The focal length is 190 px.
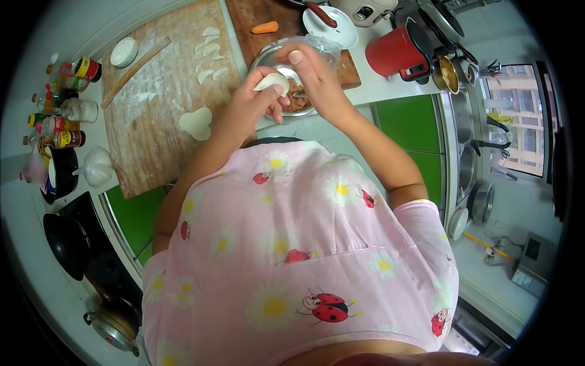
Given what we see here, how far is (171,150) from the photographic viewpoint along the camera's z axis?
0.45m

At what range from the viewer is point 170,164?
46.0 centimetres

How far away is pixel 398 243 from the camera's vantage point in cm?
18.3

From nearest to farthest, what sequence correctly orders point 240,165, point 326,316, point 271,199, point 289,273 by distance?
point 326,316, point 289,273, point 271,199, point 240,165

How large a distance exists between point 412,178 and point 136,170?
0.69 m

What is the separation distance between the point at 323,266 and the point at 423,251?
128mm

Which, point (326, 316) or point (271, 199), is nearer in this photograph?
point (326, 316)

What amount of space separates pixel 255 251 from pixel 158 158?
0.44m

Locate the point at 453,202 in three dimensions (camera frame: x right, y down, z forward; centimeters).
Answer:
(98.4, 16.3, 71.9)

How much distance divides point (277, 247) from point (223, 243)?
0.200 feet

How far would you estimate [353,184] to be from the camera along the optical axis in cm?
25.6

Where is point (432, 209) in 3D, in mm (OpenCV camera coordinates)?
(236, 55, 218)

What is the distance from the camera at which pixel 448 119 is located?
2.115 ft

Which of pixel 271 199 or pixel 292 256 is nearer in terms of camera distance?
pixel 292 256

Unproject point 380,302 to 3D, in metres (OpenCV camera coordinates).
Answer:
(0.090, 0.117, 0.122)

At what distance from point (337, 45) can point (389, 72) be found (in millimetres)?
295

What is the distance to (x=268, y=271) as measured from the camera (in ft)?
0.55

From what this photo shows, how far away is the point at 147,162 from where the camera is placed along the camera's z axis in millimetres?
442

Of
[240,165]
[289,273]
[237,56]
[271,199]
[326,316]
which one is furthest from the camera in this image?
[237,56]

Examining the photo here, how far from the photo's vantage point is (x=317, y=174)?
0.27 metres

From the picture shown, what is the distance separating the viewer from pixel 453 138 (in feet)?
2.18

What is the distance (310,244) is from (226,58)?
50.8 cm

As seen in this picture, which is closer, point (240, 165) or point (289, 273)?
point (289, 273)
